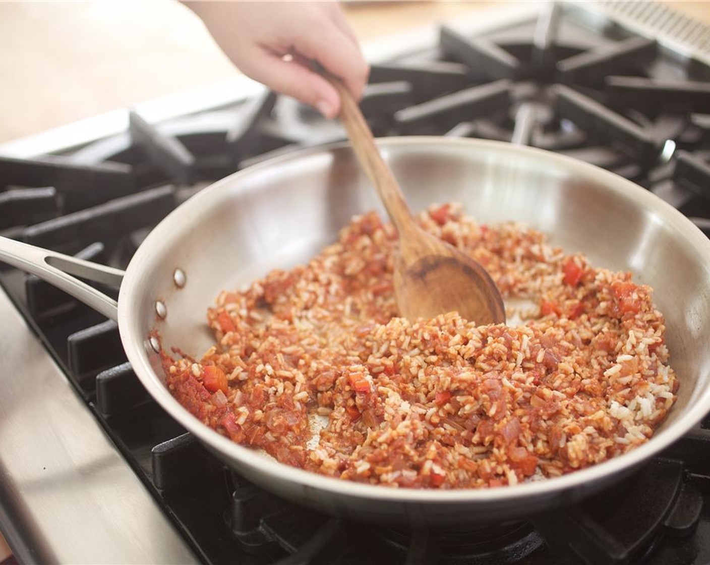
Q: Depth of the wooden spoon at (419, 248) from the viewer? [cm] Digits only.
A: 60.9
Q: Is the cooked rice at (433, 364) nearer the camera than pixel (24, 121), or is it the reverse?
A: cooked rice at (433, 364)
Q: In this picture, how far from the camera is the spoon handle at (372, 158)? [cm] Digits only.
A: 62.7
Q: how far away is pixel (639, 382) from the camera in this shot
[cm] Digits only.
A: 53.0
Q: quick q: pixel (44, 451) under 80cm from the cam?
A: Yes.
